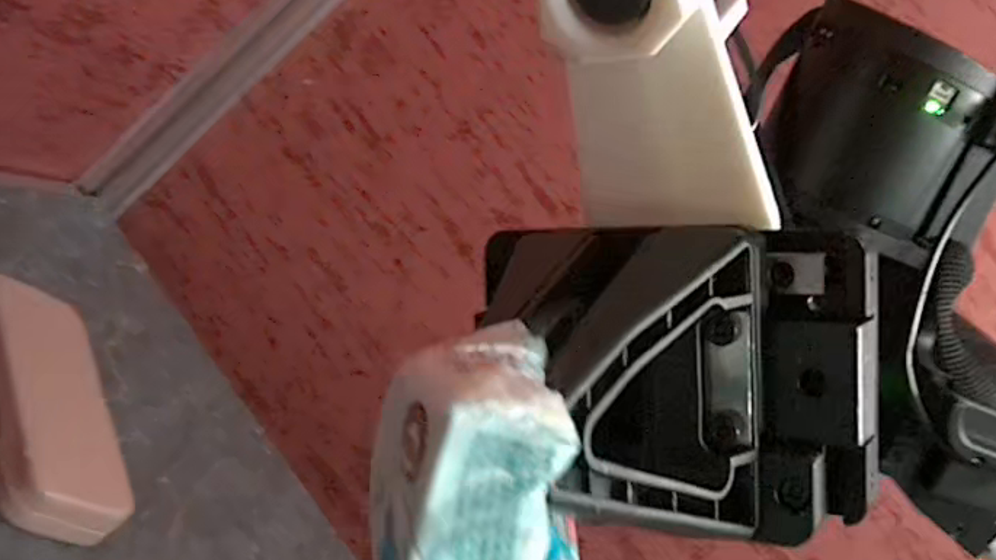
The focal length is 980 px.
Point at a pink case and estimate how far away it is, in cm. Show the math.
Pixel: (45, 425)
Edge pixels: (1, 276), (76, 541)
Apparent span = √((76 − 1)² + (541 − 276)²) = 275 px
Actual span ≈ 16.3 cm
Depth = focal length × actual span ÷ apparent span = 980 × 16.3 ÷ 275 = 58.1 cm
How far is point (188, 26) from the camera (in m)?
0.816
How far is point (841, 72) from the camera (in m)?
0.290
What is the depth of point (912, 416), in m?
0.311
